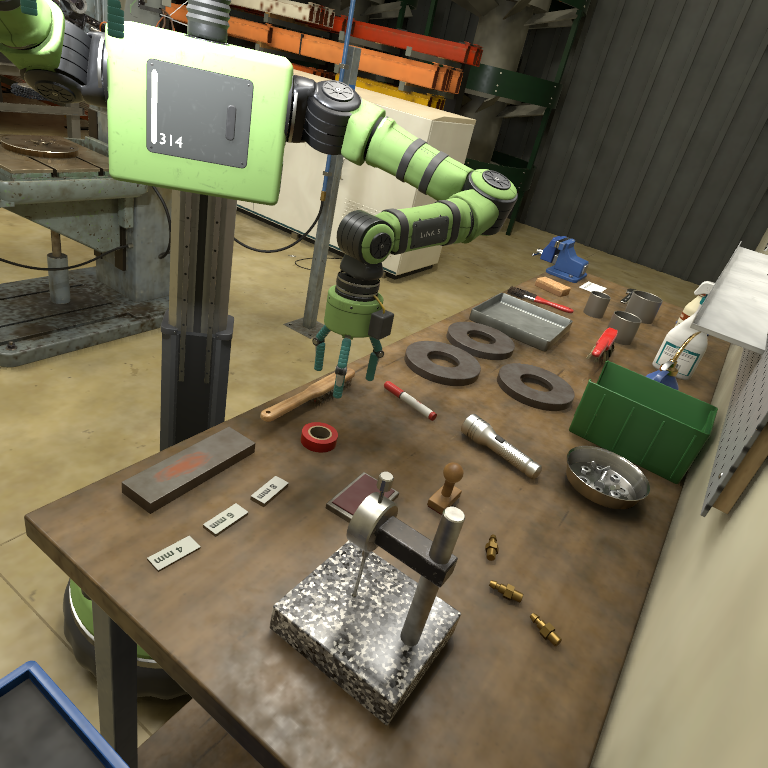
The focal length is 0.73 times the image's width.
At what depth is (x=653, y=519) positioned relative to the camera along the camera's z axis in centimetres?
99.8

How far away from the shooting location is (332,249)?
4.720 metres

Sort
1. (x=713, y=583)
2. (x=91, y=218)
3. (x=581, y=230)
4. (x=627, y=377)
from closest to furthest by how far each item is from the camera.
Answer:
(x=713, y=583), (x=627, y=377), (x=91, y=218), (x=581, y=230)

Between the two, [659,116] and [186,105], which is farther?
[659,116]

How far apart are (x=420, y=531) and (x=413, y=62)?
187.10 inches

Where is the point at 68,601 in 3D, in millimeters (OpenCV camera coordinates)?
(-809, 557, 1460)

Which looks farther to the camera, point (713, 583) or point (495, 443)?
point (495, 443)

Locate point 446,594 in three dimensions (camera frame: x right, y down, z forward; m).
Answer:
(0.083, 0.280, 0.758)

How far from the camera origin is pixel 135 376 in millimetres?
2629

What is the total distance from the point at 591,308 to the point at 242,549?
150.3 centimetres

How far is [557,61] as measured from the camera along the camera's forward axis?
6.696 metres

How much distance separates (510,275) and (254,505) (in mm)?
4849

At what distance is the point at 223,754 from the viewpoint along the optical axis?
1.134 metres

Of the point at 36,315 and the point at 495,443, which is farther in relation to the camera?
the point at 36,315

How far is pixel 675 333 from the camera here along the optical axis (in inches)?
61.11

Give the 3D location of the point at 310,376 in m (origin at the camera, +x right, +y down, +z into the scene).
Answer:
(-0.382, -0.039, 2.962)

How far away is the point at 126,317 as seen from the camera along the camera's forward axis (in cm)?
294.1

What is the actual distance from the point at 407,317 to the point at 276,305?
89.6 cm

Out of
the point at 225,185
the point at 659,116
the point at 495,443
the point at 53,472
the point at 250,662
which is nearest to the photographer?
the point at 250,662

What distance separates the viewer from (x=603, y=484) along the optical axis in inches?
39.62

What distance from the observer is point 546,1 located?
18.921 ft

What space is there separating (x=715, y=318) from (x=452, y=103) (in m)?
5.271

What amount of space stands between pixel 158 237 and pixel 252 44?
4.459 metres
